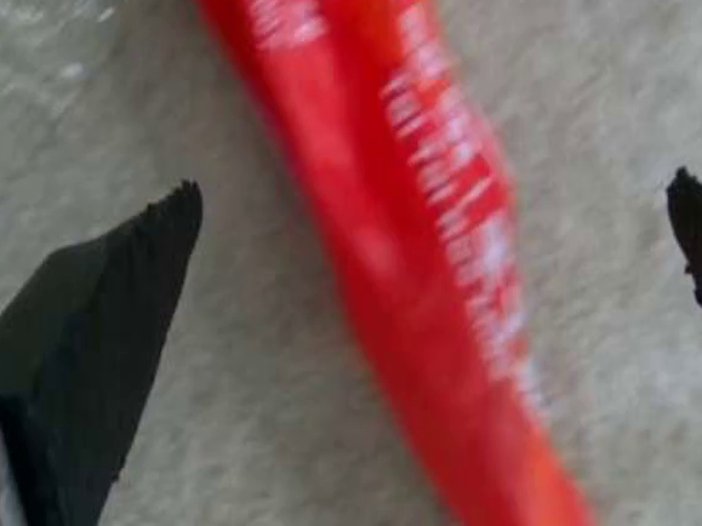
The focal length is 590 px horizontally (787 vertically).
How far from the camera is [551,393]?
16.1 centimetres

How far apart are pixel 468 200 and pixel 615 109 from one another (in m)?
0.066

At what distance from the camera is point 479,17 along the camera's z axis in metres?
0.141

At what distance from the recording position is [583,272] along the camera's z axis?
0.158 meters

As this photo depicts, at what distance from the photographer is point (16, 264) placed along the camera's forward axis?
12.7 centimetres

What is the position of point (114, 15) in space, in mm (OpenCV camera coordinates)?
(-49, -39, 124)

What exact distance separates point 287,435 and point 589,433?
8.5cm

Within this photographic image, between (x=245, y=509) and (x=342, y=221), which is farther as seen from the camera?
(x=245, y=509)

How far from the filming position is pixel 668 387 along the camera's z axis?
0.556ft

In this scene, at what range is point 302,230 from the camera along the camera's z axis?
0.139 metres

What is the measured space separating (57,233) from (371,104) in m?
0.070

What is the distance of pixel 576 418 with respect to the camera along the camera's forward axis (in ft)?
0.538

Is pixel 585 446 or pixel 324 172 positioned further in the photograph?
pixel 585 446

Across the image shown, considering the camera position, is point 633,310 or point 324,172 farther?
point 633,310

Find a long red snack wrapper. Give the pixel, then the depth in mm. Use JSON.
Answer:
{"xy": [392, 171], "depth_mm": 114}

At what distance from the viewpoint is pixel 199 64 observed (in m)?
0.129

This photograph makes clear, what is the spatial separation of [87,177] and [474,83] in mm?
90

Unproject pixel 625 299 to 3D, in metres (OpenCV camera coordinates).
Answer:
(0.077, 0.008, 0.162)
